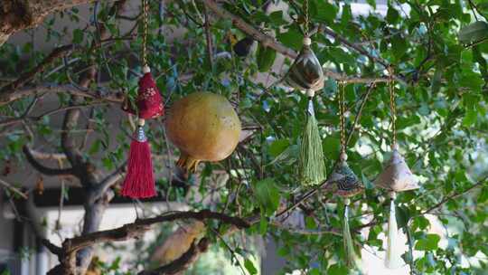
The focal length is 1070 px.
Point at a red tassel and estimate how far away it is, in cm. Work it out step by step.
Pixel: (139, 143)
Opposite edges: (136, 198), (148, 67)
Size in pixels = √((148 − 136)² + (198 − 67)²) = 132 px
True size ≈ 15.0 cm
Depth = focal length × true size ÷ size in pixels = 1070 × 15.0 ÷ 132 = 121.6 cm
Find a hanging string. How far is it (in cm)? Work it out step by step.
Pixel: (392, 109)
Opposite edges: (389, 68), (394, 146)
Size in pixels = √((394 − 389)² + (146 − 68)²) = 78 px
True size ≈ 9.5 cm
Depth = focal length × true size ÷ size in pixels = 1070 × 9.5 ÷ 78 = 130.3 cm
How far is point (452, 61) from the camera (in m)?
1.242
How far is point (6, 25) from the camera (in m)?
1.084
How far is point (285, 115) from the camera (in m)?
1.452
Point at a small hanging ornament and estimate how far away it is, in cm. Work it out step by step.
Pixel: (395, 184)
Opposite edges: (391, 72), (395, 268)
Size in pixels = √((395 − 391)² + (268 − 72)²) = 196 px
True size ≈ 22.9 cm
Depth = focal length × true size ÷ size in pixels = 1070 × 22.9 ÷ 196 = 125.0 cm
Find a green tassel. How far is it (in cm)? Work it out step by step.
Pixel: (311, 152)
Opposite edges: (310, 98), (312, 184)
Size in pixels = √((312 − 310)² + (184 − 98)²) = 86 px
True size ≈ 9.3 cm
Depth = focal length × true size ÷ size in pixels = 1070 × 9.3 ÷ 86 = 115.7 cm
